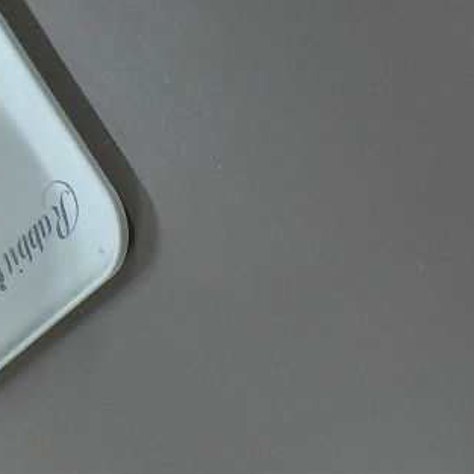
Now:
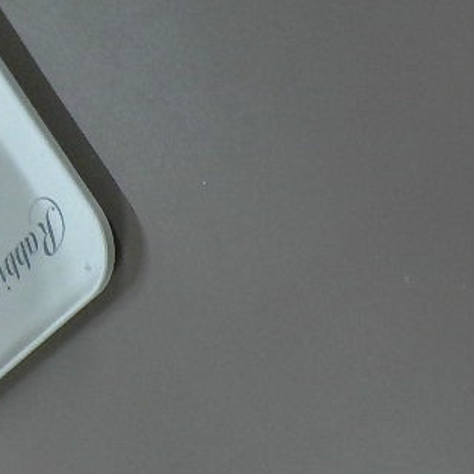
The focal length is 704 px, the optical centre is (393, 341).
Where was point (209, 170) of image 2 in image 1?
[225, 155]
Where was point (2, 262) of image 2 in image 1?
[14, 245]
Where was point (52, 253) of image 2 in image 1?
[65, 236]
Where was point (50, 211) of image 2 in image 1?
[64, 194]
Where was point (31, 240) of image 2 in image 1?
[44, 222]
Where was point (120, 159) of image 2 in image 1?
[136, 144]
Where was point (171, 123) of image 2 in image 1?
[188, 108]
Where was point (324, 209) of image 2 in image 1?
[339, 195]
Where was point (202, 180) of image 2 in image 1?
[217, 166]
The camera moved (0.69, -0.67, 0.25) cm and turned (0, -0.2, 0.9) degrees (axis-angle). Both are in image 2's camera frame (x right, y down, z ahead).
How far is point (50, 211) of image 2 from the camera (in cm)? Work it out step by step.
Same point in image 1: (64, 194)
Lens distortion: small
Corrected for the turn = (64, 194) rotated by (0, 0.2, -0.9) degrees = (65, 199)
Shift in x = 65 − 50 = 15 px
Pixels from centre = 65 − 393 = -328 px
Depth = (focal length × move right − pixels from centre × move ahead) ÷ shift = (704 × 0.69 − (-328) × 0.25) ÷ 15 = (485.76 − (-82)) ÷ 15 = 567.76 ÷ 15 = 37.9 cm
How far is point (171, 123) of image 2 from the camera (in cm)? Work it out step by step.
Same point in image 1: (188, 108)
Lens distortion: small
Corrected for the turn = (188, 108) rotated by (0, 0.2, -0.9) degrees = (187, 111)
Shift in x = 187 − 171 = 16 px
Pixels from centre = 187 − 393 = -206 px
Depth = (focal length × move right − pixels from centre × move ahead) ÷ shift = (704 × 0.69 − (-206) × 0.25) ÷ 16 = (485.76 − (-51.5)) ÷ 16 = 537.26 ÷ 16 = 33.6 cm
